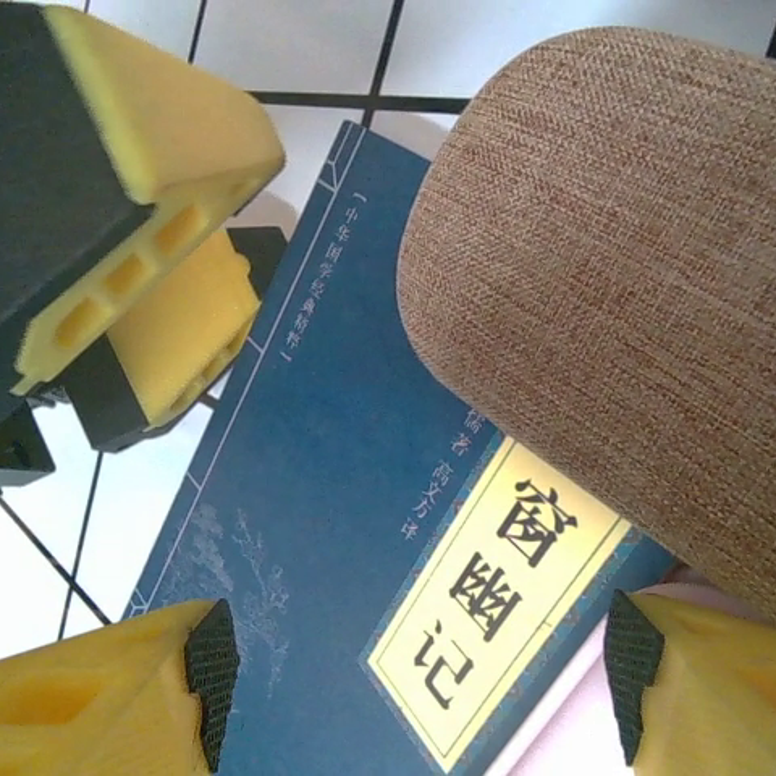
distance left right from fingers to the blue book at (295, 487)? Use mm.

left by 32 mm

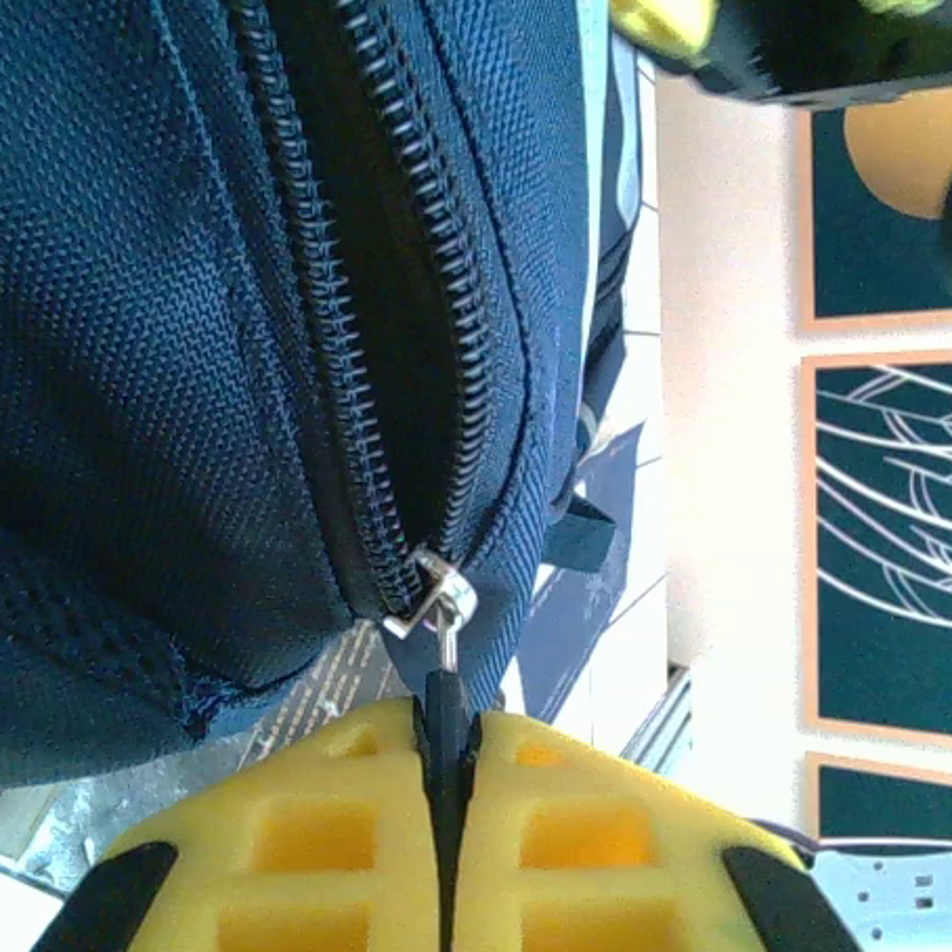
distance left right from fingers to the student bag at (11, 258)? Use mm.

left by 36 mm

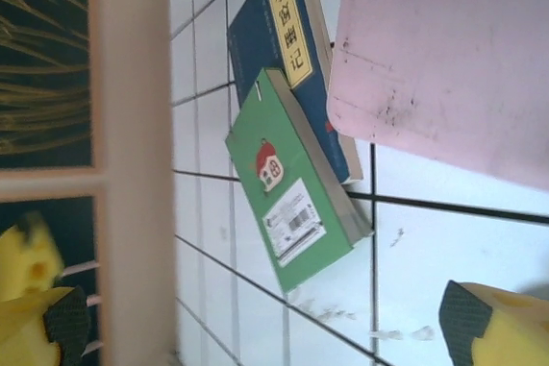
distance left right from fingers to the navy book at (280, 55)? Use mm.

right by 16 mm

